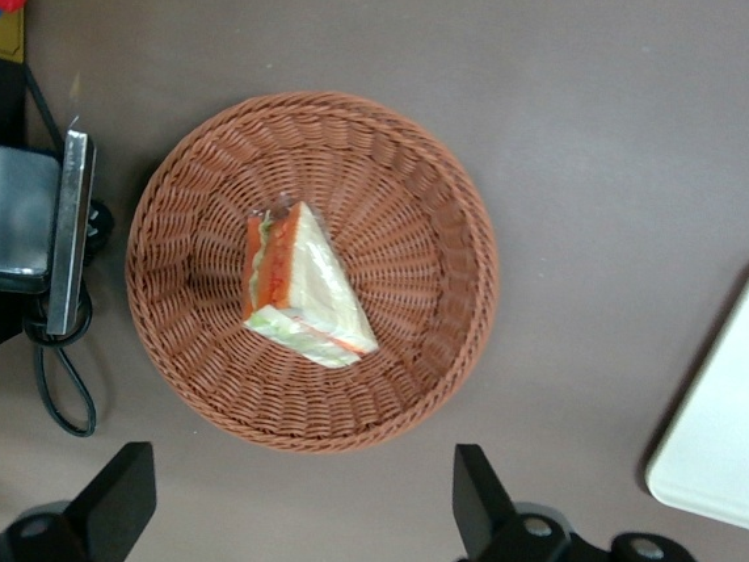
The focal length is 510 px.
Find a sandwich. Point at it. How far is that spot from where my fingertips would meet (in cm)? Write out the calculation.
Where the fingertips would meet: pixel (308, 451), depth ≈ 16.3 cm
Sandwich: pixel (303, 286), depth ≈ 34.1 cm
Ahead = object depth - fingertip depth = 34.1 - 16.3 = 17.8 cm
Right of the fingertips ≈ -1.6 cm
Down from the fingertips ≈ -5.3 cm
Total distance = √(ahead² + right² + down²) = √(17.8² + (-1.6)² + (-5.3)²) = 18.6 cm
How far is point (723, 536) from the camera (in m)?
0.52
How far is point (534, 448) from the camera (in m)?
0.50
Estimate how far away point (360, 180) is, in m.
0.42
